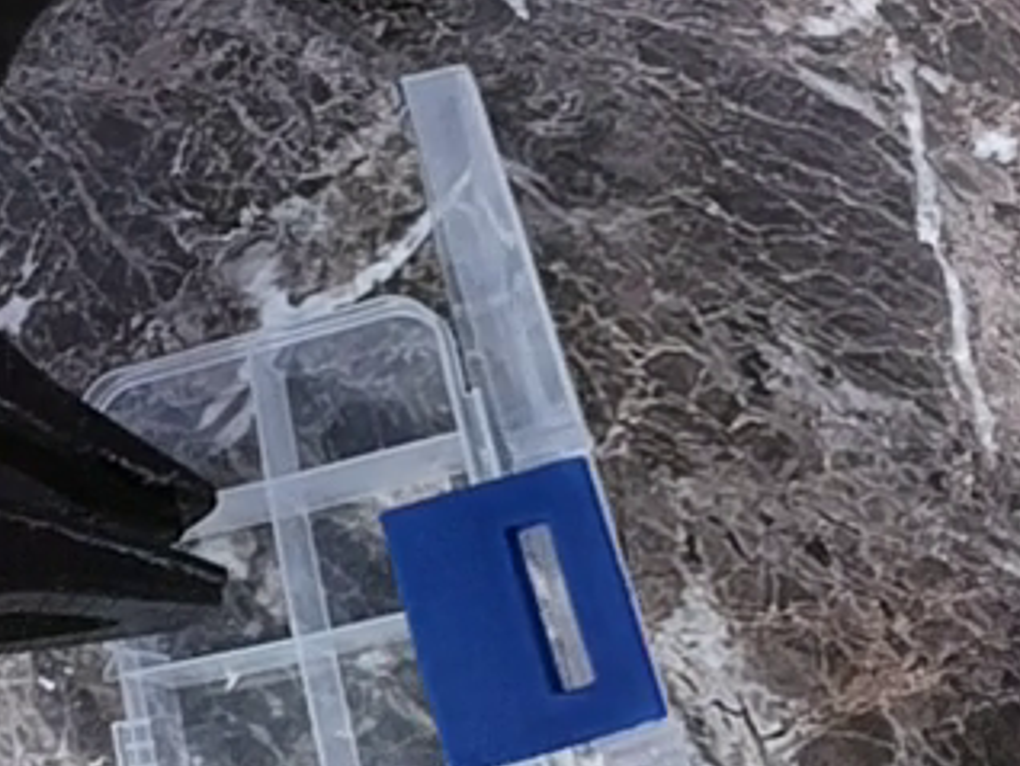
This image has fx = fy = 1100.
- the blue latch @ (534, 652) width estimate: 2 cm
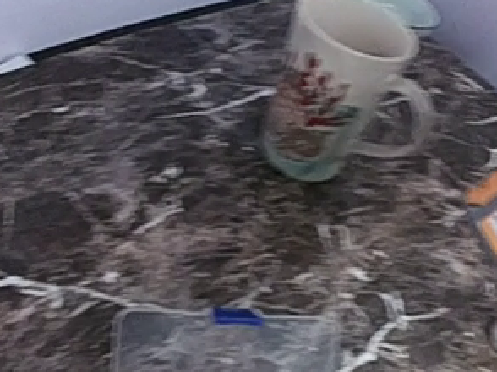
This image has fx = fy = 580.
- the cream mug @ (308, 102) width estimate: 12 cm
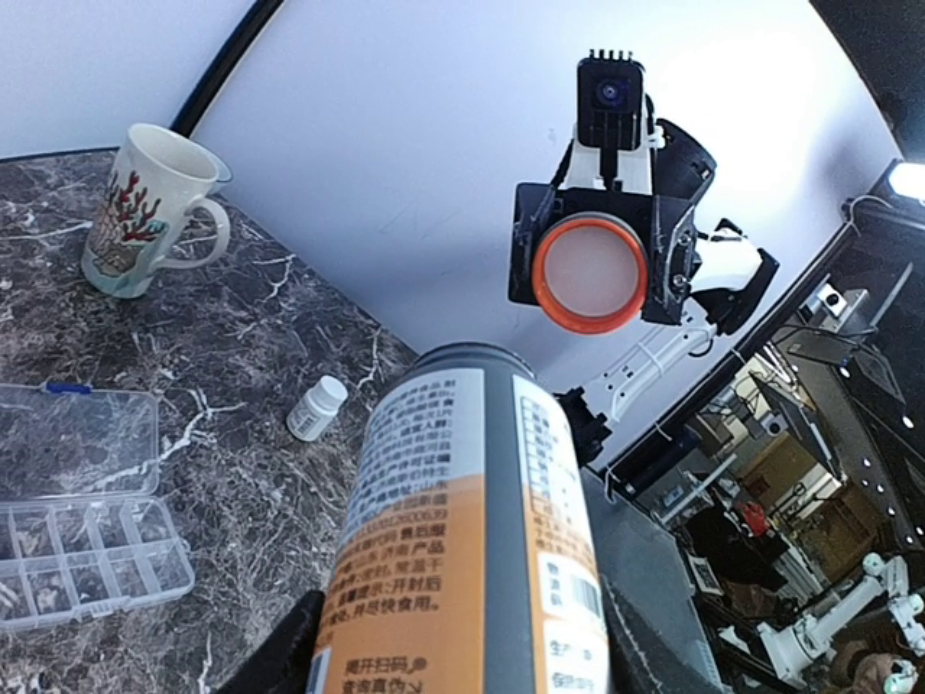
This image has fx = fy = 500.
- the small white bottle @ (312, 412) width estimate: 3 cm
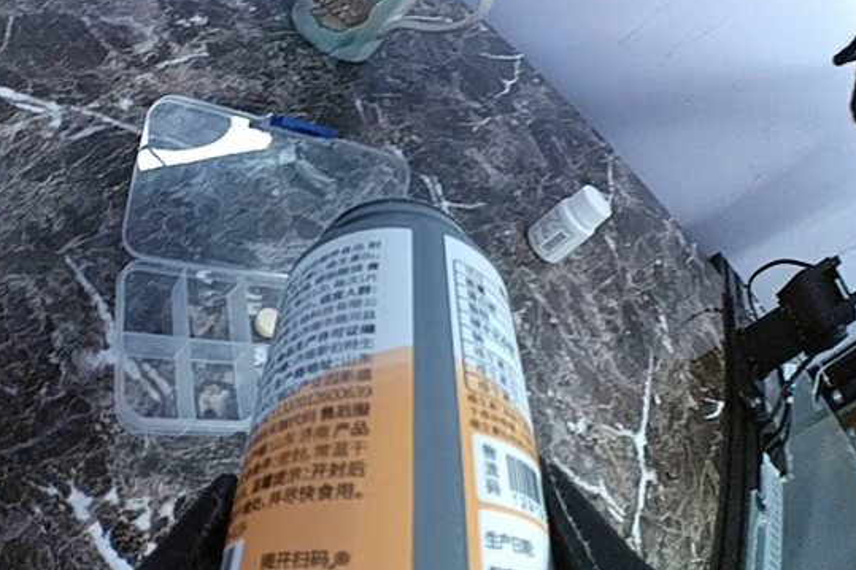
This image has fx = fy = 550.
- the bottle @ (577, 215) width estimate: 3 cm
